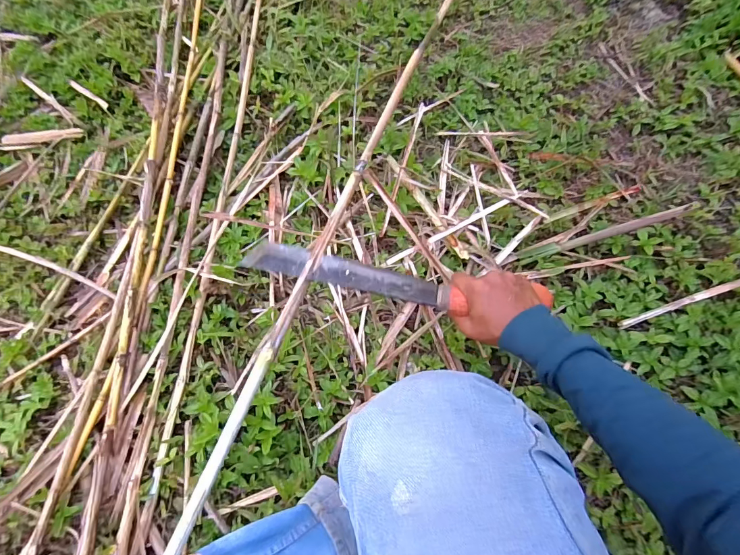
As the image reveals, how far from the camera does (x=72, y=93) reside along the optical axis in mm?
931

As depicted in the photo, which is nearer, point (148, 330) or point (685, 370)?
point (685, 370)

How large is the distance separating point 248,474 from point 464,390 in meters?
0.434

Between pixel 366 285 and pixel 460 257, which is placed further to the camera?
pixel 460 257

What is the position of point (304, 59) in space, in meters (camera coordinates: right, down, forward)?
(-0.141, -0.469, 0.858)

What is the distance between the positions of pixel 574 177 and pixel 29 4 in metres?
1.405

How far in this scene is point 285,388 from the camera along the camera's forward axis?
2.038 ft

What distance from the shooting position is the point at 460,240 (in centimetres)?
67.5

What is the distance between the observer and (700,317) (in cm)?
61.3

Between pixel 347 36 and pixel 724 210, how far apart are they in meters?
0.861

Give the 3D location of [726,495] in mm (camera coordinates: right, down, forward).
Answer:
(248, 152, 278)

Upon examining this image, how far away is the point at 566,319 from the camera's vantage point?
2.123 ft

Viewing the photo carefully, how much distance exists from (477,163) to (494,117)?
18.5 centimetres

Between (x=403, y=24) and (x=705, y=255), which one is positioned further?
(x=403, y=24)

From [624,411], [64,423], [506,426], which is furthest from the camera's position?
[64,423]

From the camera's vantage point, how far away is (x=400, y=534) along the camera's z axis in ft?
0.698

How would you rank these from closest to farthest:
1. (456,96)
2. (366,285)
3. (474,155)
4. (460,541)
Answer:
(460,541) < (366,285) < (474,155) < (456,96)

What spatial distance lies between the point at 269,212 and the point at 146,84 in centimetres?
51.3

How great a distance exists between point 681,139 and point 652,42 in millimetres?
277

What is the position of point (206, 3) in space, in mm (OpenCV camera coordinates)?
(-411, -689, 1003)

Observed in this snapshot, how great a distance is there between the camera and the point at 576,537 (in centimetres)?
22.3

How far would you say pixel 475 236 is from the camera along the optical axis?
0.660 metres

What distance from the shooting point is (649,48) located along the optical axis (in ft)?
2.917
